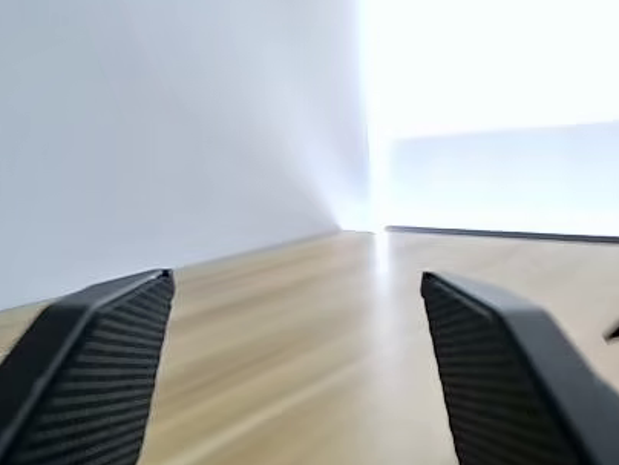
what is distance between the white wall at x=20, y=62 and the spot at x=48, y=364
=> 26.5 in
I'd like the distance from the camera to the white wall at x=20, y=62.
=> 23.2 in
The spot at x=132, y=247 is how far from the camera?
=> 28.2 in
Tell me the distance between the camera and the spot at x=115, y=40.
=> 26.2 in
80 in: is the spot at x=389, y=103 farther than that from the camera? Write 1 for yes and 0 for no.
=> 0
What depth would a depth sensor at the camera report for the spot at x=314, y=296?
=> 24.1 in
Estimate how far the spot at x=484, y=353 lies from the spot at x=389, y=103 in the physical scene.
=> 38.8 in
